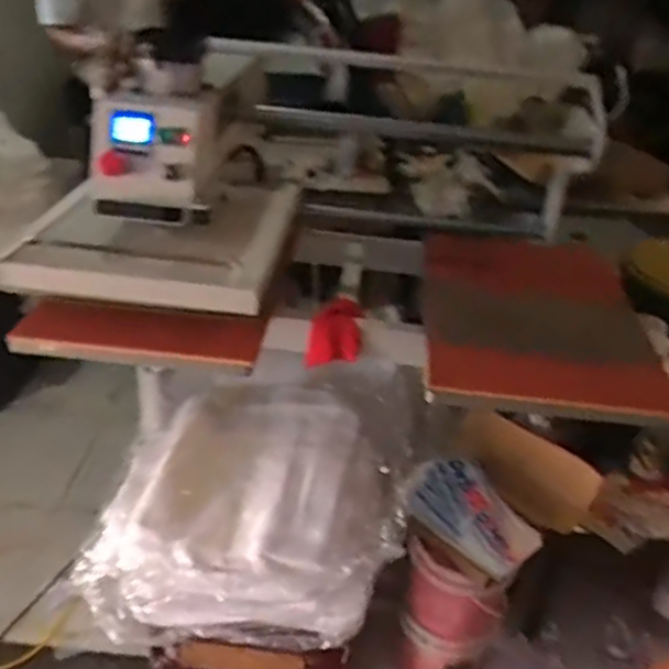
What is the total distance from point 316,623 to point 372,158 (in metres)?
1.260

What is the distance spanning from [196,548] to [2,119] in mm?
1501

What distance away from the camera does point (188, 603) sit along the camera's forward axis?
1.192 m

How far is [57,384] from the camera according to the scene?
2.284 metres

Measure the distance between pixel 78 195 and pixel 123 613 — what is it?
30.72 inches

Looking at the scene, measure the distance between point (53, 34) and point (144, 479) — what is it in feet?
4.597

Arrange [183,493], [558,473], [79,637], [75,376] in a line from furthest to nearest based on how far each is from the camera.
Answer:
[75,376]
[79,637]
[558,473]
[183,493]

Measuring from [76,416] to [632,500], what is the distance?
67.01 inches

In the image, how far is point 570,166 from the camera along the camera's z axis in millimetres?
1722

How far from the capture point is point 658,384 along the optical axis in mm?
1350

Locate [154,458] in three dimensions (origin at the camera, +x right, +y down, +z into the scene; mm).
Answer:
(-361, 248, 1401)

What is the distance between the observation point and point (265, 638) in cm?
133.9

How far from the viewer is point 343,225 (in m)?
2.107

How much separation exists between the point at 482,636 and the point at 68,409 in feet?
4.946

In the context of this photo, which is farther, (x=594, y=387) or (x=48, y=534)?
(x=48, y=534)

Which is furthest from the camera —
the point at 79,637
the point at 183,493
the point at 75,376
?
the point at 75,376

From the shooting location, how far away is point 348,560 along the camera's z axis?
116.7 centimetres

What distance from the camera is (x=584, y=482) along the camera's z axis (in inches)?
56.81

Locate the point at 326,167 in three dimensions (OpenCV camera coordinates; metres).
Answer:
(-0.024, -0.488, 2.046)

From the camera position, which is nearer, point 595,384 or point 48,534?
point 595,384

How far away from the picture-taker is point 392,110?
2488mm

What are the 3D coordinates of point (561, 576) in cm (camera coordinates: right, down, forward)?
(56.7, 60.3, 174.4)
